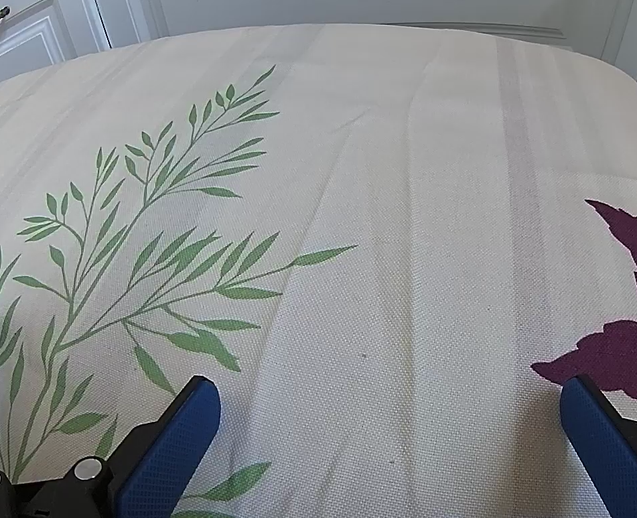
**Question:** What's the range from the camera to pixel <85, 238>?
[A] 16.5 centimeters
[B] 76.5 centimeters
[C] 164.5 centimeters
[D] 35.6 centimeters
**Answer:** A

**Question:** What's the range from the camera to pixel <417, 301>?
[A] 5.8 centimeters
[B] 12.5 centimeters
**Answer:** B

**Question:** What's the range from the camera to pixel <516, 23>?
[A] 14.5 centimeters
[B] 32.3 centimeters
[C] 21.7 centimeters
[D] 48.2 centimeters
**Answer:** D

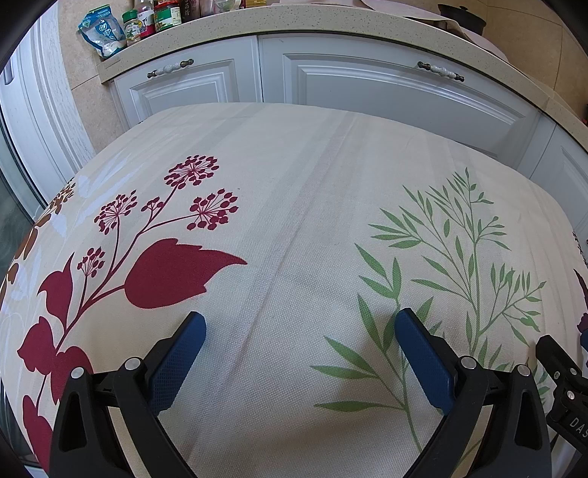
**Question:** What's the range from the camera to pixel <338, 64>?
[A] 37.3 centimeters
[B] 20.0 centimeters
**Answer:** A

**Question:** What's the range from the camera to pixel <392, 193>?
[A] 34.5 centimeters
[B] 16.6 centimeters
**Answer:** B

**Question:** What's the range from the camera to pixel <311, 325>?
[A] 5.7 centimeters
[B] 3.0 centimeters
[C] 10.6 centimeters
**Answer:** C

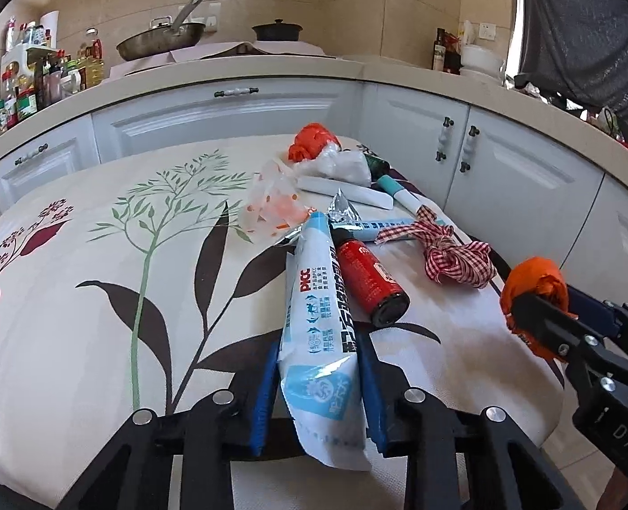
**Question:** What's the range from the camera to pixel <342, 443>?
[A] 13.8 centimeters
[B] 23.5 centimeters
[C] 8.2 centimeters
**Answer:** C

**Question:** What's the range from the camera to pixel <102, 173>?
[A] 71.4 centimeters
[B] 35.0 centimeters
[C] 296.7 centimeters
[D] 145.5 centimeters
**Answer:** B

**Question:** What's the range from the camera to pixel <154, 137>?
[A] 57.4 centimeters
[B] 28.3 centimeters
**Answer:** A

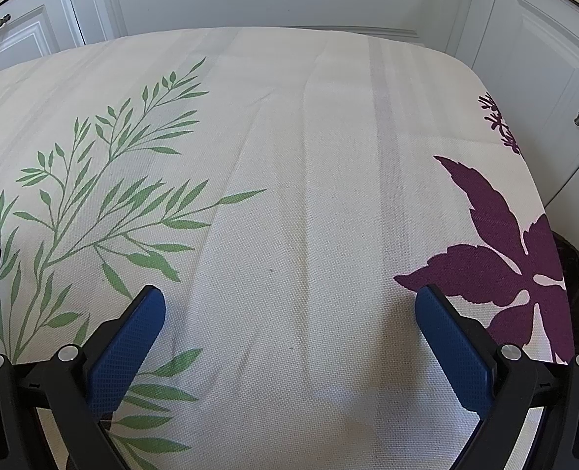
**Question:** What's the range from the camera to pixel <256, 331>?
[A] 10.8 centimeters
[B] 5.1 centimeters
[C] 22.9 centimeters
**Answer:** A

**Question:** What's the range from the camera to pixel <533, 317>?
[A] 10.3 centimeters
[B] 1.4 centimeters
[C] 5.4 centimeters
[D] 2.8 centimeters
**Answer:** A

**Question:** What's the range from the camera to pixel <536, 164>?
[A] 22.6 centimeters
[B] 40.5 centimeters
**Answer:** B

